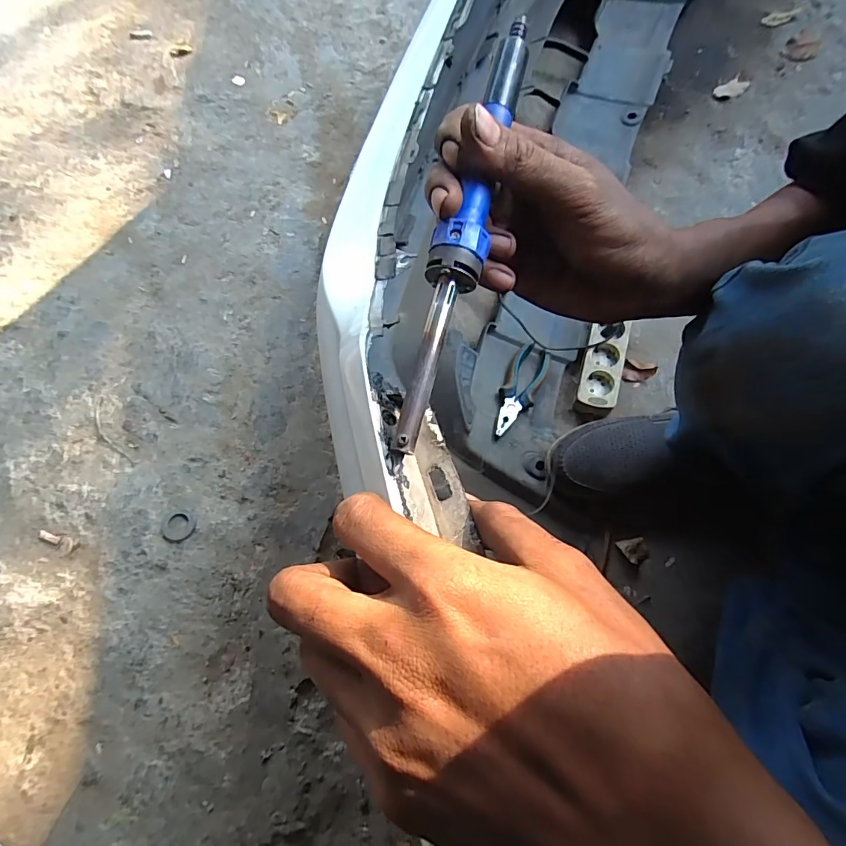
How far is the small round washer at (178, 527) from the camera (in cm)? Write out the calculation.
Opposite edges: (160, 527), (196, 527)
True span across the line of sight ≈ 5.1 cm
Apparent span = 196 − 160 = 36 px
Focal length ≈ 450 px
Distance = focal length × true span ÷ apparent span = 450 × 5.1 ÷ 36 = 63.8 cm
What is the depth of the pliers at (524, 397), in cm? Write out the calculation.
Opposite edges: (536, 345), (495, 438)
True span across the line of sight ≈ 14.9 cm
Apparent span = √((536 − 495)² + (438 − 345)²) = 102 px
Distance = focal length × true span ÷ apparent span = 450 × 14.9 ÷ 102 = 65.7 cm
